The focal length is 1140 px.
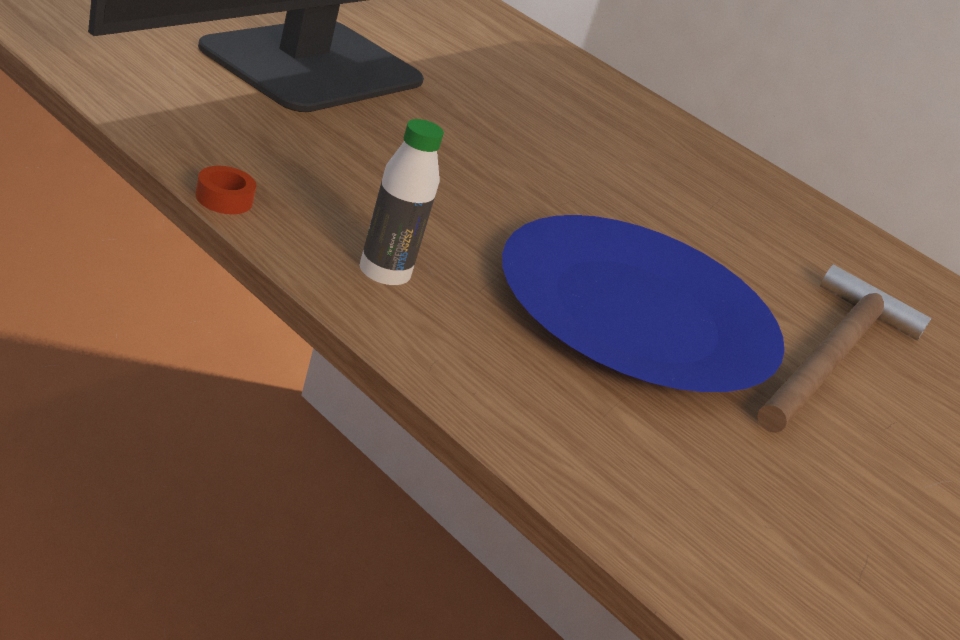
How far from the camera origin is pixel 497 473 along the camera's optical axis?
0.808 metres

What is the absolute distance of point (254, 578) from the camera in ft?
6.016

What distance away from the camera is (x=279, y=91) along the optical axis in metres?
1.184

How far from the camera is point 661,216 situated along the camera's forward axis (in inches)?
48.16

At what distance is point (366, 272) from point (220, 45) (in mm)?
416

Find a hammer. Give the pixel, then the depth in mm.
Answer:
[839,343], 1051 mm

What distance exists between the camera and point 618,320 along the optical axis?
1.015 m

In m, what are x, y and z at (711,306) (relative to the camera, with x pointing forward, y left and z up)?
(1.080, -0.219, 0.013)

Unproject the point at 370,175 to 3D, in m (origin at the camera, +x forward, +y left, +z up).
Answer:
(1.113, 0.107, 0.141)

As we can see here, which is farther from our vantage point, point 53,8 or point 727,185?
point 727,185

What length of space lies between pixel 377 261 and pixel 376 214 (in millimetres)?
40

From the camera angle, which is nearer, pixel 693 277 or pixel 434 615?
pixel 693 277

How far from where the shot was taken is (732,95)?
4.769 ft

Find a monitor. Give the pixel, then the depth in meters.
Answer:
(275,53), 1.259 meters

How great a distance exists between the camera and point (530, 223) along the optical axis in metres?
1.083

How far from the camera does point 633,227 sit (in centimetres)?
114.0

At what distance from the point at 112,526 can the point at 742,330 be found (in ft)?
3.909

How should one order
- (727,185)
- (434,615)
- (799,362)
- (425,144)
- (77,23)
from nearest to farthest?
1. (425,144)
2. (799,362)
3. (77,23)
4. (727,185)
5. (434,615)

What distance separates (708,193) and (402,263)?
49.1 cm
